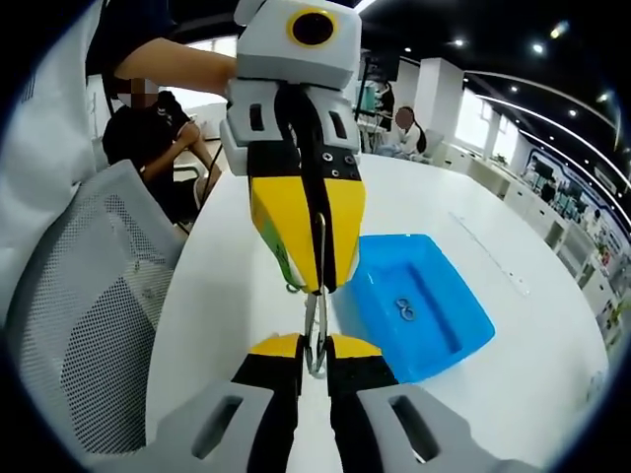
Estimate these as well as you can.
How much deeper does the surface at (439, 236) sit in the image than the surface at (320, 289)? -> around 0.281 m
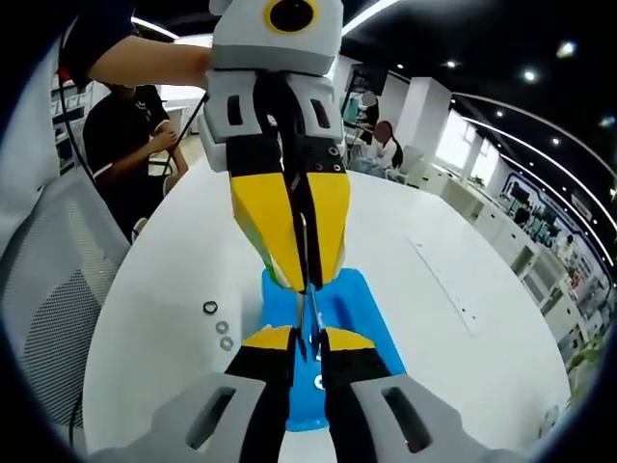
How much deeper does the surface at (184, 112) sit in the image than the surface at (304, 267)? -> around 2.835 m
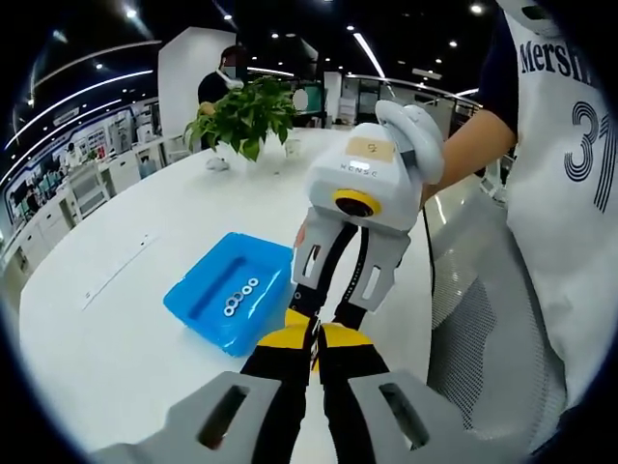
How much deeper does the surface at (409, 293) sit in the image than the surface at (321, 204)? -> around 0.156 m
